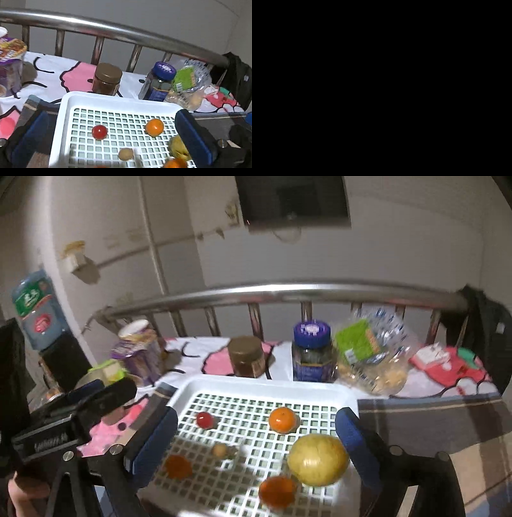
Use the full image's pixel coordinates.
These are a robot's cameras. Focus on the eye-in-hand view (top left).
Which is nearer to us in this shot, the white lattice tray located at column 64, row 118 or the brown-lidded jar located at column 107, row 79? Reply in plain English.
Comparing how far the white lattice tray located at column 64, row 118 and the brown-lidded jar located at column 107, row 79 are from the camera, the nearer is the white lattice tray.
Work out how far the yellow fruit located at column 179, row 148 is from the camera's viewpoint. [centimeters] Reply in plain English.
The camera is separated from the yellow fruit located at column 179, row 148 by 24 cm.
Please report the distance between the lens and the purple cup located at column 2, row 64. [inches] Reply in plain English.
The depth of the purple cup located at column 2, row 64 is 10 in.
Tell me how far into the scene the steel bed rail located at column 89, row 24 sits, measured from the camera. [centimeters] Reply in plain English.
The steel bed rail located at column 89, row 24 appears at a camera distance of 49 cm.
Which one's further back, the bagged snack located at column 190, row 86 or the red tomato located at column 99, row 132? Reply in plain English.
Comparing how far the bagged snack located at column 190, row 86 and the red tomato located at column 99, row 132 are from the camera, the farther is the bagged snack.
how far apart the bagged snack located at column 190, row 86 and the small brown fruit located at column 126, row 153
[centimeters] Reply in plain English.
As the crow flies, the bagged snack located at column 190, row 86 to the small brown fruit located at column 126, row 153 is 29 cm.
